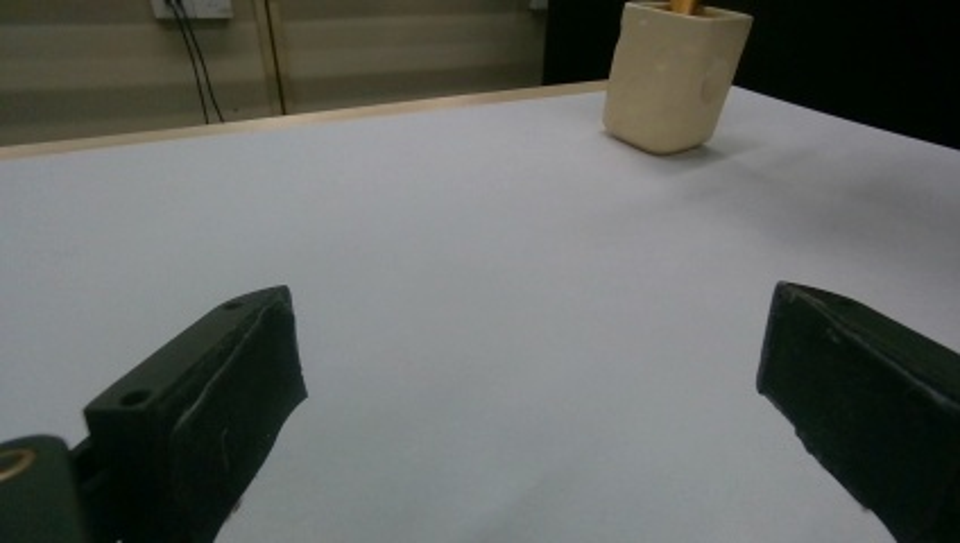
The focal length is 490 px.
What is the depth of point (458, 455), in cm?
17.5
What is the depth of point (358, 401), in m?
0.190
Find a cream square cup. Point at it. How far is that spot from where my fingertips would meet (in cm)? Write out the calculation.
Where the fingertips would meet: pixel (522, 304), depth ≈ 11.4 cm
Cream square cup: pixel (678, 53), depth ≈ 37.2 cm
Ahead = object depth - fingertip depth = 37.2 - 11.4 = 25.8 cm
Right of the fingertips ≈ 14.1 cm
Down from the fingertips ≈ -17.4 cm
Total distance = √(ahead² + right² + down²) = √(25.8² + 14.1² + (-17.4)²) = 34.2 cm
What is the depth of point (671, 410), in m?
0.198
